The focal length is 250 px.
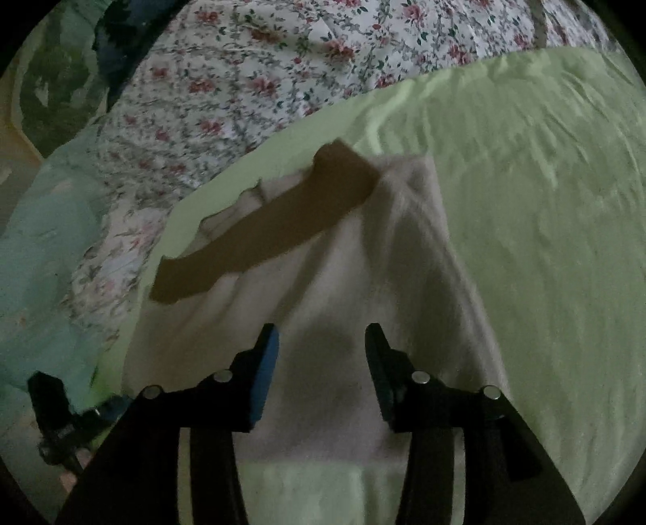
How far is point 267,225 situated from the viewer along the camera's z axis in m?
0.26

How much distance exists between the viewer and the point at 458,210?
0.570ft

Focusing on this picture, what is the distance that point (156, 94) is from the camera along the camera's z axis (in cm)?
31.5

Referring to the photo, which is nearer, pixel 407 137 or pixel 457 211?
pixel 457 211

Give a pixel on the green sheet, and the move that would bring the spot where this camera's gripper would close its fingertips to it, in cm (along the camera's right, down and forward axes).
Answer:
(525, 201), offset (15.3, -8.6, 0.5)

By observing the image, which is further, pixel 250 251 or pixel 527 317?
pixel 250 251

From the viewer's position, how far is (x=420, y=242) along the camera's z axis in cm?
15.4

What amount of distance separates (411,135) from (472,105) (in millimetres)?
91

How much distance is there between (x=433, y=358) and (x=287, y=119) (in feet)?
1.41

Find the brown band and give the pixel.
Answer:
(266, 226)

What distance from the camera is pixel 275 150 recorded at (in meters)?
0.37

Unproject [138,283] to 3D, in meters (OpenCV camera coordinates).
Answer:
(-0.454, 0.041, 0.501)

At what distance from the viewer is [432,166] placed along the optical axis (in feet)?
0.65

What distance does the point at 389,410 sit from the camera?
73mm

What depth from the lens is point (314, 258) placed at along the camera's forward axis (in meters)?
0.20

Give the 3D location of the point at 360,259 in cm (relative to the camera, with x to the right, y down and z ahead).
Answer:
(3.0, -0.6, 18.0)

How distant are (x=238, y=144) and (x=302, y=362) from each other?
0.45 meters

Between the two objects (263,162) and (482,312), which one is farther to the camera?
(263,162)

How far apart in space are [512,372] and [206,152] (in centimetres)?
58.0

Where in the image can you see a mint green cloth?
(44, 250)

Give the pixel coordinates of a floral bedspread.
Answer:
[250, 80]
